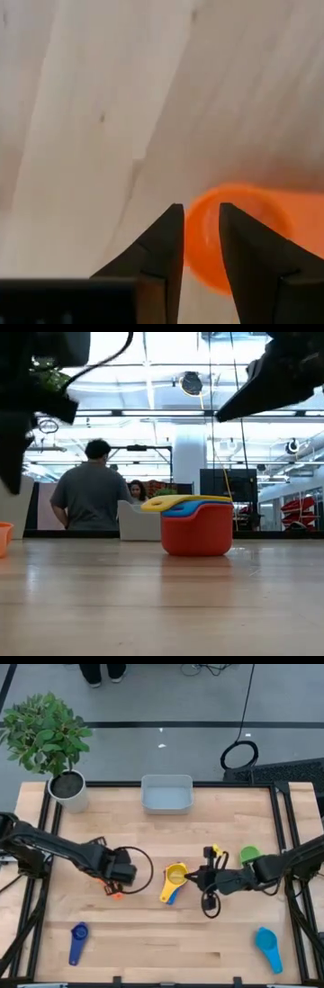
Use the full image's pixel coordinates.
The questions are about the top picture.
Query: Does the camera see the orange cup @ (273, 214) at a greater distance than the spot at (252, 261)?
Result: Yep
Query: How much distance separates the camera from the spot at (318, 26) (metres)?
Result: Maybe 0.140m.
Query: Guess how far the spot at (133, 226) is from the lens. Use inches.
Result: It's roughly 8.0in from the lens.
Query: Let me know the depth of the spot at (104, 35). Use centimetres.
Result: Maybe 18.4cm.
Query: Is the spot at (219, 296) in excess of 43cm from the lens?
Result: Nope
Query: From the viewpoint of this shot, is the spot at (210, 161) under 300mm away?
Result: Yep
